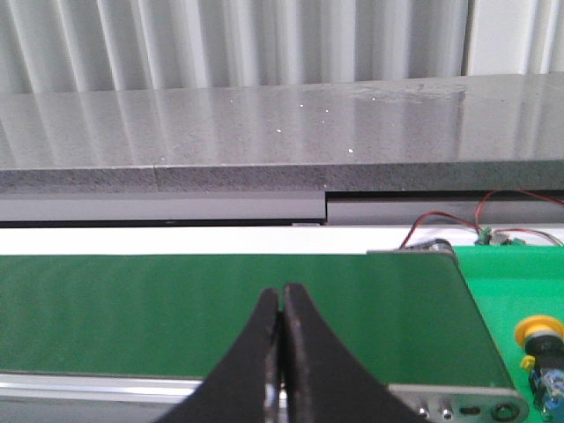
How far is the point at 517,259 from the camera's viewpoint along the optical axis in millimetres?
450

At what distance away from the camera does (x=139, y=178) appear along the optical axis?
0.576 metres

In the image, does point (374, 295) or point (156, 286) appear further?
point (156, 286)

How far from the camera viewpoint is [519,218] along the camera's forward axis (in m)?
0.565

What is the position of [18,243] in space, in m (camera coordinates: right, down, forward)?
(-0.353, 0.058, 0.595)

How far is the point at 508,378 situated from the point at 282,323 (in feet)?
0.772

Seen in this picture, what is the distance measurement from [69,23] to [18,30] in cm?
11.8

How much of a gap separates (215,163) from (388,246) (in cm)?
24.4

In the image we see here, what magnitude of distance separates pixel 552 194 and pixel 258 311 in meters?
0.574

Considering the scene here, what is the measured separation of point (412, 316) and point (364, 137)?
1.176ft

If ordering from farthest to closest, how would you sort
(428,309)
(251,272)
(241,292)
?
(251,272) → (241,292) → (428,309)

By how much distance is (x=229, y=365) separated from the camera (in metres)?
0.077

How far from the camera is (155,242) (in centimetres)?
57.5

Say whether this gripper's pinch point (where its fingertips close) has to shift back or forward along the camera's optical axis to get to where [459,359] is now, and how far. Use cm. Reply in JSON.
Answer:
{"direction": "forward", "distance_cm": 16.3}

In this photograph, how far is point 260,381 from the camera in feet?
0.234

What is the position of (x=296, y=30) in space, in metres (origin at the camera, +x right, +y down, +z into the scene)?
(0.038, -0.370, 0.944)

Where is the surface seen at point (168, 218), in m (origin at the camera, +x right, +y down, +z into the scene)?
(-0.157, 0.024, 0.619)

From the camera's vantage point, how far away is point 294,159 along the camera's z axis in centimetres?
56.4

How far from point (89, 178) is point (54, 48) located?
0.672 metres

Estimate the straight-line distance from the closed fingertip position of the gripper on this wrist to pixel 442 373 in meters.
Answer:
0.196

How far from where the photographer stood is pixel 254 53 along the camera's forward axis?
99.6cm

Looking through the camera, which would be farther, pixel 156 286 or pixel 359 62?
pixel 359 62

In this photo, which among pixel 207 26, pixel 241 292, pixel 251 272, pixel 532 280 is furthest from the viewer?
pixel 207 26

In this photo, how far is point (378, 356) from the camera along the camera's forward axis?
11.24 inches

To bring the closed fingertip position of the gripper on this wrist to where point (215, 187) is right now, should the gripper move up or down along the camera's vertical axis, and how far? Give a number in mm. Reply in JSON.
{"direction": "up", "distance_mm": 50}

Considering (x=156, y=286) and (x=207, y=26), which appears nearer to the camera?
(x=156, y=286)

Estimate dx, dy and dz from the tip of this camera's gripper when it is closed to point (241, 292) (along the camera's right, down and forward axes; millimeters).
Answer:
(-34, 42, 239)
